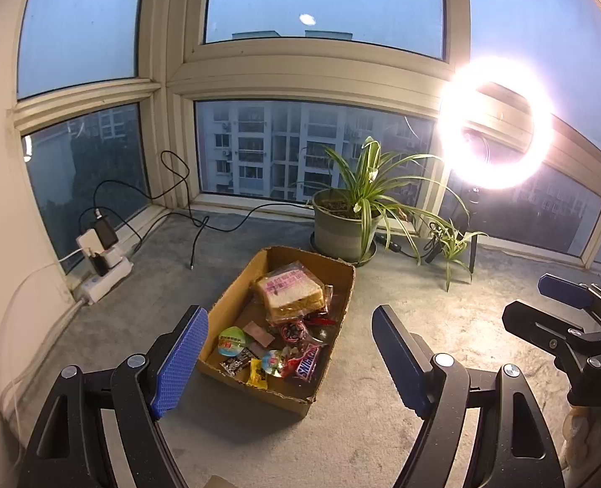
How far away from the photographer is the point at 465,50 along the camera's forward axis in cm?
37.0

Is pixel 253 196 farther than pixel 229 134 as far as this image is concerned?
Yes

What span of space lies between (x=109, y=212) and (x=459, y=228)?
827 millimetres

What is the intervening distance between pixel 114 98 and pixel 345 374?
0.691 meters

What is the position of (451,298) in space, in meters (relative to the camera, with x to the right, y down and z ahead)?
(0.319, 0.115, 0.468)

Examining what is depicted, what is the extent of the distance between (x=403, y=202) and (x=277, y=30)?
55.1cm

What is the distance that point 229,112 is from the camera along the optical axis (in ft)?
1.995

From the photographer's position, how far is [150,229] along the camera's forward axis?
598 mm

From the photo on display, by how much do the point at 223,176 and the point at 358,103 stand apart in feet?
1.410

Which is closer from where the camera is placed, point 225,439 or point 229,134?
point 225,439

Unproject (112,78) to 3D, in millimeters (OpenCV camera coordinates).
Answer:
(-433, -386, 385)

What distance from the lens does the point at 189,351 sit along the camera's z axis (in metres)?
0.088

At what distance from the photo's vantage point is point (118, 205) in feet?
1.747

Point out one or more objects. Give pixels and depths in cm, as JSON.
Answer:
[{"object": "small yellow candy", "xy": [258, 373], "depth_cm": 30.7}, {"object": "cardboard box", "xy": [228, 296], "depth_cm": 36.9}, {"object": "green-topped jelly cup", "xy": [232, 340], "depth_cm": 33.6}, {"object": "pink printed label", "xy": [282, 283], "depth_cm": 39.2}]

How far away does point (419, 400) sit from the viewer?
2.54 inches

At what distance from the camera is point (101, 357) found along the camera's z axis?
11.36 inches

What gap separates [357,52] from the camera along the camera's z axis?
432 mm

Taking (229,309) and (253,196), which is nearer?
(229,309)
